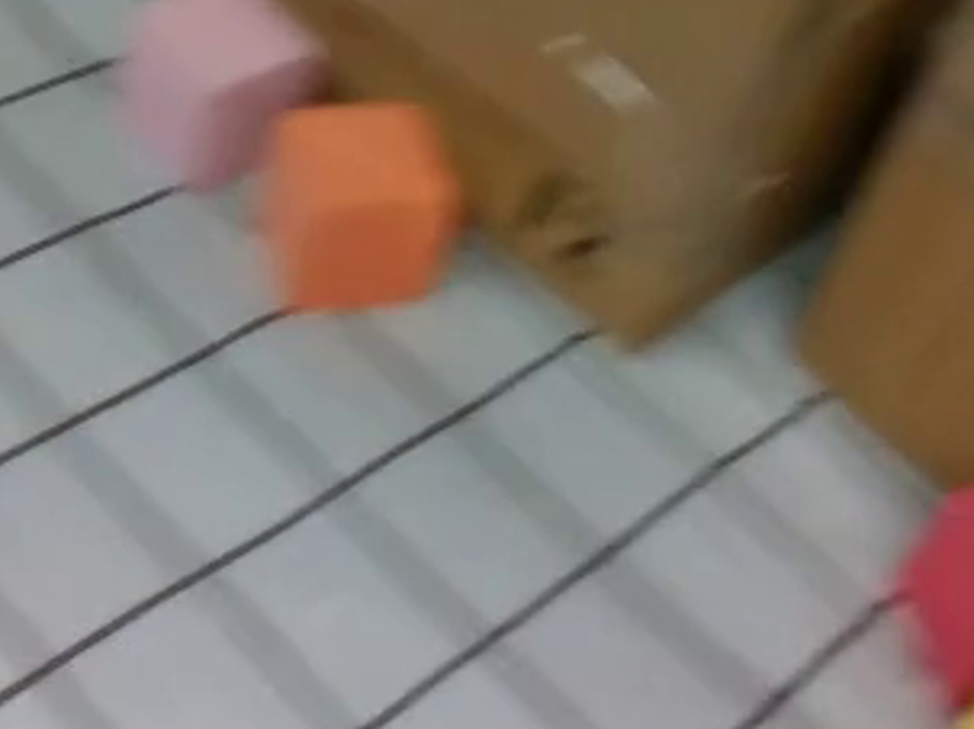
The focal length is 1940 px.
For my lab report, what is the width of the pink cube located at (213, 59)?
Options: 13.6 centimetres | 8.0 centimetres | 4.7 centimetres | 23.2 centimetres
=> 4.7 centimetres
